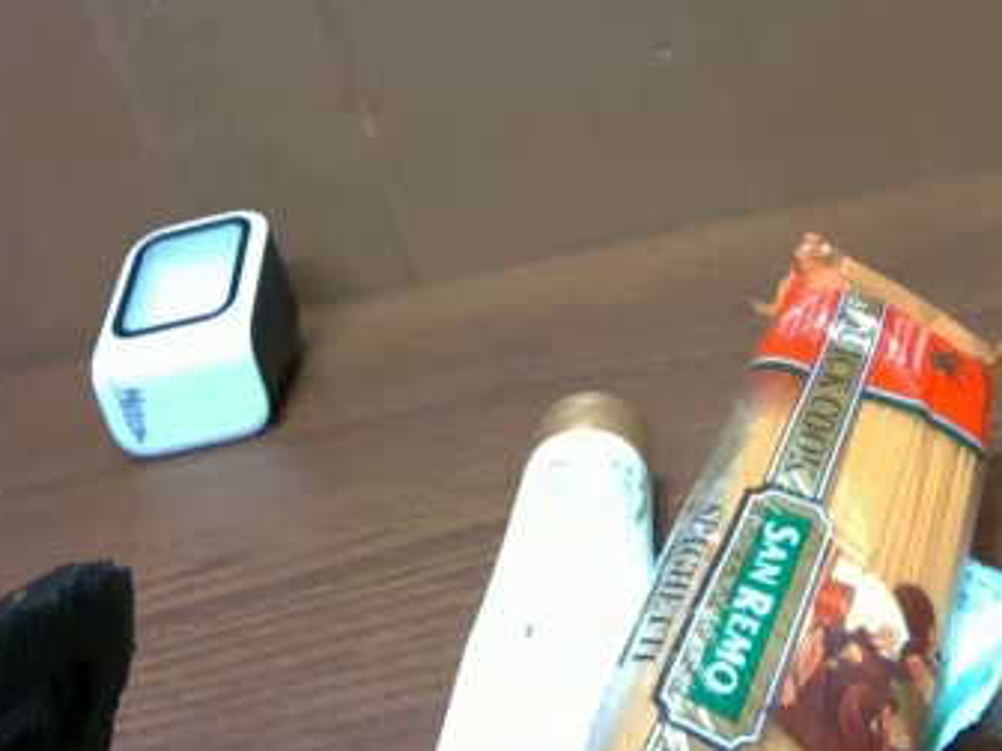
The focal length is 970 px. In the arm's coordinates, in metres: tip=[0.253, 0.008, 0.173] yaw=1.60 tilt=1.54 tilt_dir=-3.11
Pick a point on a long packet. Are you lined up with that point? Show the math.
Long packet: pixel (767, 704)
Going straight down, the gripper lands: below the picture
Gap right in the picture ≈ 0.013 m
Gap up in the picture ≈ 0.090 m
Picture right, in the arm's axes = (cos(yaw), sin(yaw)) = (cos(1.60), sin(1.60)) = (-0.029, 1.000)
Picture up, in the arm's axes = (-sin(yaw), cos(yaw)) = (-1.000, -0.029)
Move = gap right × picture right + gap up × picture up = 0.013 × (-0.029, 1.000) + 0.090 × (-1.000, -0.029) = (-0.090, 0.010) m
Target = tip + move = (0.253, 0.008) + (-0.090, 0.010) = (0.163, 0.018) m
Distance to move = √((-0.090)² + 0.010²) = 0.091 m
Lined up (within 0.02 m)? 0.091 ≥ 0.02, so no
